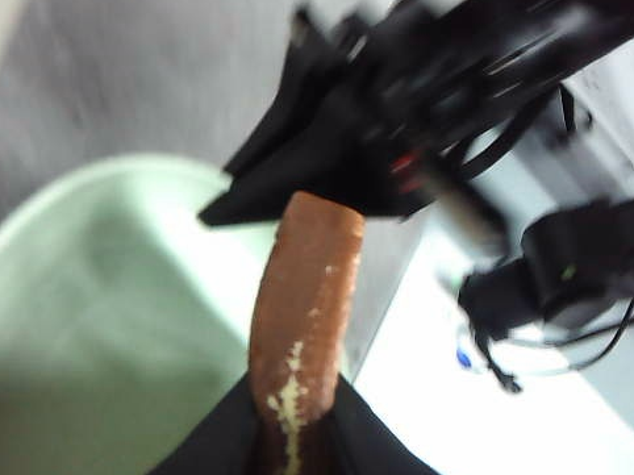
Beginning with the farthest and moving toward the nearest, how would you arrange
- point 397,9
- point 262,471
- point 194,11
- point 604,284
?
point 194,11 > point 604,284 > point 397,9 > point 262,471

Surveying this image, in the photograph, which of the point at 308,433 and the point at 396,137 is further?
the point at 396,137

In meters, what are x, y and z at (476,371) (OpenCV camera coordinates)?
(0.137, 0.115, 0.520)

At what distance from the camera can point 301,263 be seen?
107mm

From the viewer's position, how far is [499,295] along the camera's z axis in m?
0.518

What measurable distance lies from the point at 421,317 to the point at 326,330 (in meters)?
0.419

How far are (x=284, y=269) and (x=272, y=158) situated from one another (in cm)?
15.3

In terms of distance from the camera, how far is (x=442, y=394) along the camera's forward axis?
1.583 feet

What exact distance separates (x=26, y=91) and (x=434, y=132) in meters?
0.261

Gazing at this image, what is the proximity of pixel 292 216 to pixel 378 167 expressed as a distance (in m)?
0.126

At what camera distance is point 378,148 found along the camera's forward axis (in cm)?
23.2

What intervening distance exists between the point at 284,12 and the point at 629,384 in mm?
547

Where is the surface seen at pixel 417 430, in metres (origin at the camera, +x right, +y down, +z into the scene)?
(0.075, 0.144, 0.449)

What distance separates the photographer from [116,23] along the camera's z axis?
1.410ft

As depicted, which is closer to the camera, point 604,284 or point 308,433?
point 308,433

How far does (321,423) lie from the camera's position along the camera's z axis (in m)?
0.093

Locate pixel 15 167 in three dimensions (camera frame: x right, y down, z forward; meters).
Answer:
(-0.171, -0.039, 0.332)

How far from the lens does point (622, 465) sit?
606 mm

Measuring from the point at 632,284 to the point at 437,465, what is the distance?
0.191 meters

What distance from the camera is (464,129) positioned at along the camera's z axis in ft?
0.768

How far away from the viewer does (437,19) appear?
0.226m

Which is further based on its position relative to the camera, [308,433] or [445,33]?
[445,33]

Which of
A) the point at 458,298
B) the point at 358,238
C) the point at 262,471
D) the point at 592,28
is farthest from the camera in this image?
the point at 458,298
